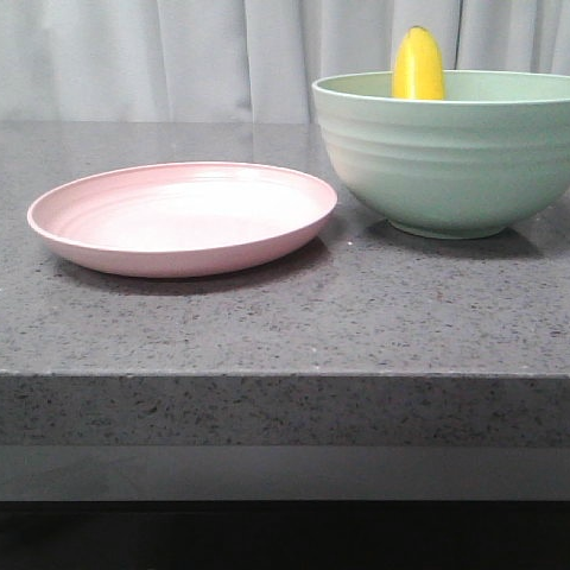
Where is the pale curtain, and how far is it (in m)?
(10, 61), 0.805 m
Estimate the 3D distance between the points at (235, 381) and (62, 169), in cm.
74.5
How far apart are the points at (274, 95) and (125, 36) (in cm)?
22.4
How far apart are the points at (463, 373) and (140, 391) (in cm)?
14.1
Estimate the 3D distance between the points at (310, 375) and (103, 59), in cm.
73.4
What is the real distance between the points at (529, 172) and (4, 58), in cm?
77.3
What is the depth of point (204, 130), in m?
0.842
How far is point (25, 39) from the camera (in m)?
0.797
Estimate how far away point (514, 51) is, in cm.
81.5
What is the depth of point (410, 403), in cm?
25.6
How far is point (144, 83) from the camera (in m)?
0.830
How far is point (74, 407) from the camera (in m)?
0.259
